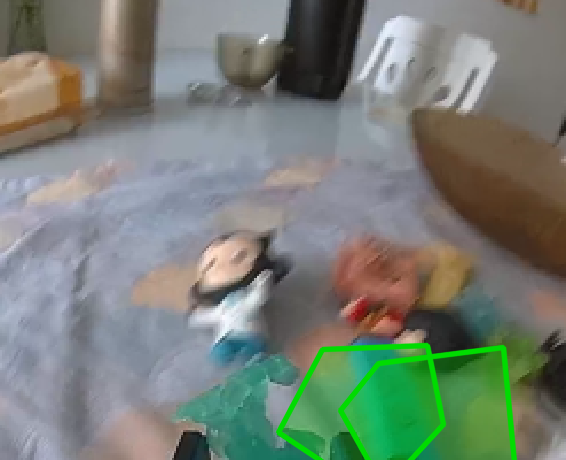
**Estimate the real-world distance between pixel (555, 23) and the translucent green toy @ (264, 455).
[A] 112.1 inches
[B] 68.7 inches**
B

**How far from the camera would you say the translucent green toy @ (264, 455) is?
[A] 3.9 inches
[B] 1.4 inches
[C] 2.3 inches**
A

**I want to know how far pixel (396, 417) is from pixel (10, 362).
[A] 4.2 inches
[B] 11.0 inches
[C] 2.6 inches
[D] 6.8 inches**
D

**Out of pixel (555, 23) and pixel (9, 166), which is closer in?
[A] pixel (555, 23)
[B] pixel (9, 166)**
B

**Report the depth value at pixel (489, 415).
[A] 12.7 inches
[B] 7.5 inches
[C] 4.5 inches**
B

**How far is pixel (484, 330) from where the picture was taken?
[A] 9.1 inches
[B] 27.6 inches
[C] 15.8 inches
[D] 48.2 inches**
A

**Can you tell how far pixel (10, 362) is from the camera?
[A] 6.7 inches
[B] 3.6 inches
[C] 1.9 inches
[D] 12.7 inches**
A

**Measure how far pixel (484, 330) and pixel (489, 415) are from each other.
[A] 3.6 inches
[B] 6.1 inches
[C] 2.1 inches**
C

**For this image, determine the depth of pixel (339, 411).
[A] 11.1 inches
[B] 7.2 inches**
B

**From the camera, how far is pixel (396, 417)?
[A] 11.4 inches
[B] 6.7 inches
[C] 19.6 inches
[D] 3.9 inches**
B

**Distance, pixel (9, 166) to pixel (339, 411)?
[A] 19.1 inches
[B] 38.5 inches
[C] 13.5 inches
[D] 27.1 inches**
C

